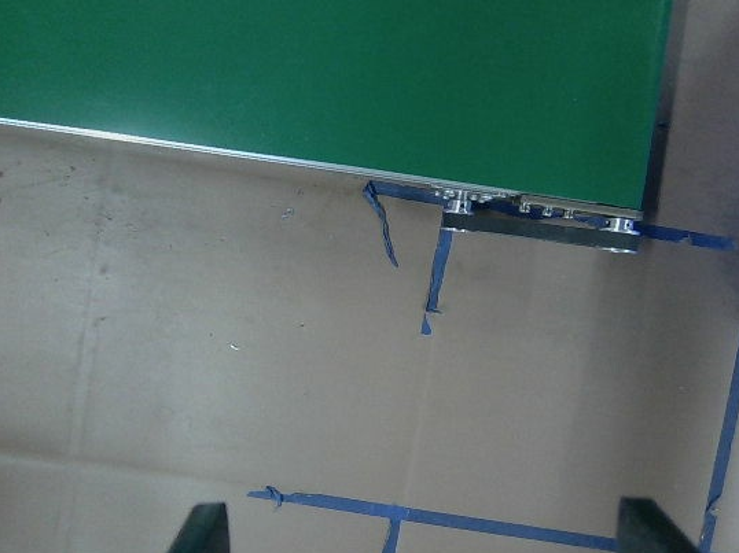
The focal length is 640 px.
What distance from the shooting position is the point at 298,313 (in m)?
0.477

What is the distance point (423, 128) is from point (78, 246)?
268 mm

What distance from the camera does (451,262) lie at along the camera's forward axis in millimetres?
476

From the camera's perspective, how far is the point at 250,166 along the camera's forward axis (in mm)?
472

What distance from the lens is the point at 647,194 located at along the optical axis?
1.559 feet

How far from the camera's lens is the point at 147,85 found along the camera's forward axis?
40.0cm

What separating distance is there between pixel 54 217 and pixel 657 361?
0.463 m

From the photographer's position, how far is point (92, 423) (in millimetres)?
479

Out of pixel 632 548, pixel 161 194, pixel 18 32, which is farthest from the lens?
pixel 161 194

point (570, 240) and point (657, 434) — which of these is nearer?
point (570, 240)

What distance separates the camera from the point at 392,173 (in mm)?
403

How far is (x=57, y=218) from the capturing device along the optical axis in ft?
1.550

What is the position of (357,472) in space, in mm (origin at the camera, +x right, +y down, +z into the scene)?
(-9, 149, 482)

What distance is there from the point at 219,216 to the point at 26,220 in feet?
0.465

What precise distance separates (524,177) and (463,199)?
1.69 inches

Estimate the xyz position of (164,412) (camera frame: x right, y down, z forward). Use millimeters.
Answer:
(-154, 102, 480)

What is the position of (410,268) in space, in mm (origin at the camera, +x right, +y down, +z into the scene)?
(30, -6, 476)

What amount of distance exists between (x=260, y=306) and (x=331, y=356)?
65 mm

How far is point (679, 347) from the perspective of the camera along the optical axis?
0.480m

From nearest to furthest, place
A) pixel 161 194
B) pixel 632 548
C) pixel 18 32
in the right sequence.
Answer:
pixel 632 548 < pixel 18 32 < pixel 161 194

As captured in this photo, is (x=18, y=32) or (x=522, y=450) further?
(x=522, y=450)

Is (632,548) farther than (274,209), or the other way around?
(274,209)

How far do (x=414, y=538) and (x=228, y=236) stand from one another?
0.268 meters
